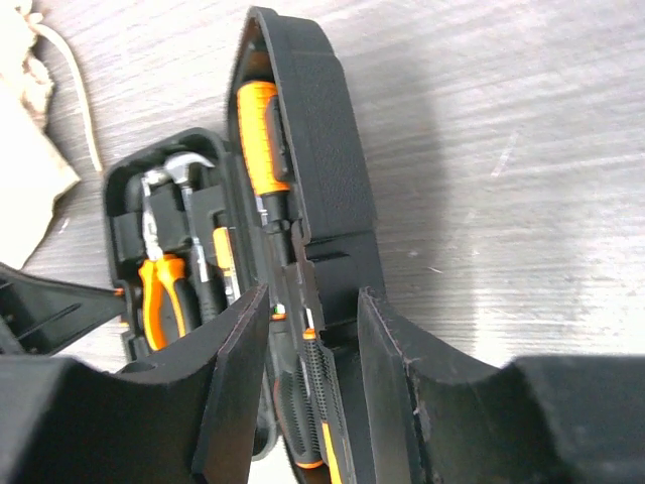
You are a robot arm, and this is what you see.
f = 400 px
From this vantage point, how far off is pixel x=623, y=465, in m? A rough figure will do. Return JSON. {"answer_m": 0.03}
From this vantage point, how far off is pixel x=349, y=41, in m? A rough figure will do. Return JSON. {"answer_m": 0.27}
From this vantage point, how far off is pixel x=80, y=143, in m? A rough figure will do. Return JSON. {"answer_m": 0.41}
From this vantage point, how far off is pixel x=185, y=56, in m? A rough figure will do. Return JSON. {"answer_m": 0.34}
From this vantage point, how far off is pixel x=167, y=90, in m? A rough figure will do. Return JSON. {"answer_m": 0.35}
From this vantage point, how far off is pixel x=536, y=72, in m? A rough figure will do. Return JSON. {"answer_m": 0.23}
